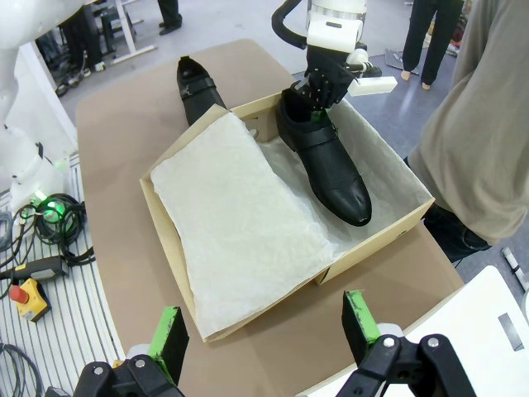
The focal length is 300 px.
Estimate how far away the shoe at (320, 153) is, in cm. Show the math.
Physical size: about 26.6 cm
Edges: (283, 91), (363, 225)
Size in pixels = sqrt((363 - 283)^2 + (225 - 91)^2) = 156 px
Depth = focal length * physical size / size in pixels = 300 * 26.6 / 156 = 51.2 cm
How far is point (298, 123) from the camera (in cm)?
47.7
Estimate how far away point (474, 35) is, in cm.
41.8
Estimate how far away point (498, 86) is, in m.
0.39
